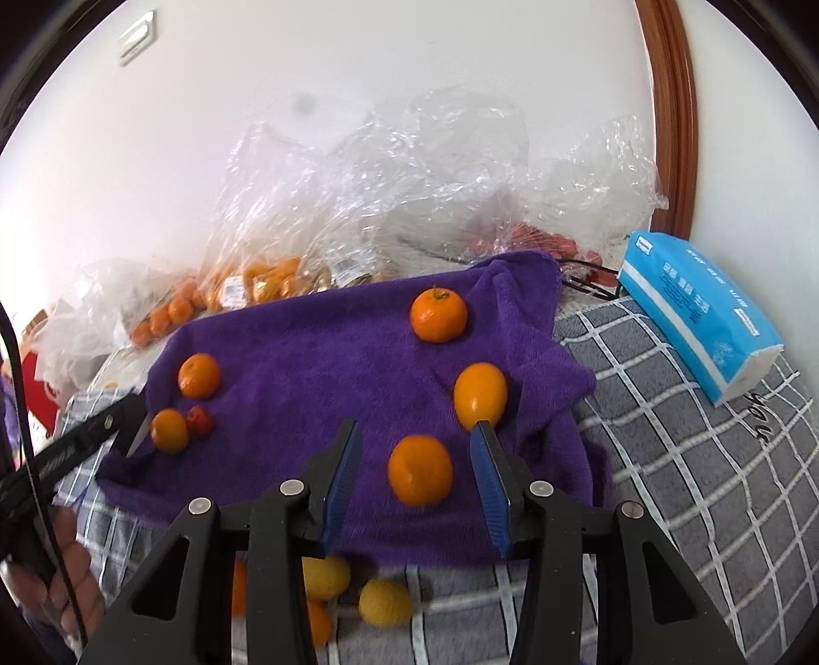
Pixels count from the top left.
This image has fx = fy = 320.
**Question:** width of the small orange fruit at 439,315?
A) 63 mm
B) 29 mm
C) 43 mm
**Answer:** C) 43 mm

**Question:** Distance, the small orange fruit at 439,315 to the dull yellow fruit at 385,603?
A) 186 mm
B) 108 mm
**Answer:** A) 186 mm

